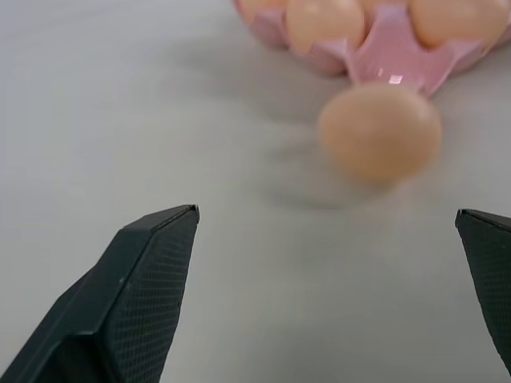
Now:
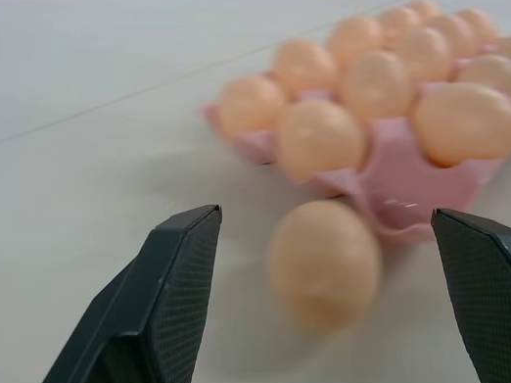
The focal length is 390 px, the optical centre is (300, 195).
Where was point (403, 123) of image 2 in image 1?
[403, 8]
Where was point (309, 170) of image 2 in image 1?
[312, 43]
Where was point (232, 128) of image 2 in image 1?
[251, 8]
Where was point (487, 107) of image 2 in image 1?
out of view
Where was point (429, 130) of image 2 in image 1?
[423, 14]
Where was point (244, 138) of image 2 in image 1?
[260, 16]
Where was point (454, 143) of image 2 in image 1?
[444, 26]
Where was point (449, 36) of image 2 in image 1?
out of view
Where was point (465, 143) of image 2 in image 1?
[453, 26]
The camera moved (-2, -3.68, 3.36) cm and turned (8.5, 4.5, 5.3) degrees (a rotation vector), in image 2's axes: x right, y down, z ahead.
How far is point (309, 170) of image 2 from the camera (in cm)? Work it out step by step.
Match in image 1: (312, 43)
Lens distortion: small
Without the rotation = (312, 43) rotated by (-8.5, -4.5, -5.3) degrees = (271, 107)
Parallax in y = 107 - 170 = -63 px
Pixels from centre = 107 - 195 = -88 px
Depth = (focal length * move down - pixels from centre * move ahead) / parallax = (390 * (-3.68) - (-88) * 3.36) / (-63) = (-1435.2 - (-295.68)) / (-63) = -1139.52 / (-63) = 18.1 cm
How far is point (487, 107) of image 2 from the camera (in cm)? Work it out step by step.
Match in image 1: out of view, so can't triangulate
Depth by eye ≈ 17.1 cm
